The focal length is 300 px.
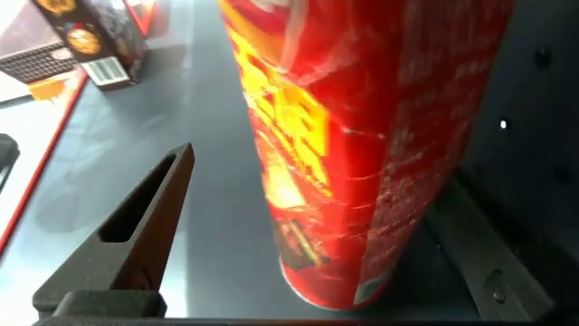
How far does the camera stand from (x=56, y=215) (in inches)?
9.31

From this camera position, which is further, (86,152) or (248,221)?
(86,152)

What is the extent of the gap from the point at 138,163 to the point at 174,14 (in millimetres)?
349

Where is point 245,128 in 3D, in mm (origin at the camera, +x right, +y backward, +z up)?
(-40, -277, 33)

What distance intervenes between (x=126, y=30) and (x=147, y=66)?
0.153ft

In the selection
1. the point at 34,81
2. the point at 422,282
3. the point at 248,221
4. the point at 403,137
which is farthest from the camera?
the point at 34,81

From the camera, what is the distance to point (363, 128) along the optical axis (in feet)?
0.201

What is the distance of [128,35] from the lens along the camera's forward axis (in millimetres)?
363

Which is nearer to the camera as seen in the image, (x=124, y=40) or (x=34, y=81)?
(x=124, y=40)

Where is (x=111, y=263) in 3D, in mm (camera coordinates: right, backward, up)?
(-42, -70, -24)

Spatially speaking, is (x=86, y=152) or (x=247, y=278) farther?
(x=86, y=152)

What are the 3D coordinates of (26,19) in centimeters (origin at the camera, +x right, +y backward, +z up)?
(-69.2, -78.3, 38.1)

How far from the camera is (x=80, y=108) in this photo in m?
0.341

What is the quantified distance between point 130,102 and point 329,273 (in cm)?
31.4

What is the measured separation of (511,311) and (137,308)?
89 mm

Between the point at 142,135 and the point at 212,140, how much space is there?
3.02 inches

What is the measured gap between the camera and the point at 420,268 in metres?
0.166

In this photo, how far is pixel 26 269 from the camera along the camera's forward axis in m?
0.207

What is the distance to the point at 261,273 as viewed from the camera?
0.601ft

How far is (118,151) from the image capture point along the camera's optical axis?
0.280 metres

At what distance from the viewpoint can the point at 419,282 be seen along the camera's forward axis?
0.530 ft

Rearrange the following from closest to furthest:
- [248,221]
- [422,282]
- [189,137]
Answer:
[422,282], [248,221], [189,137]

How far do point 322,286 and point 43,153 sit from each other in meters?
0.311
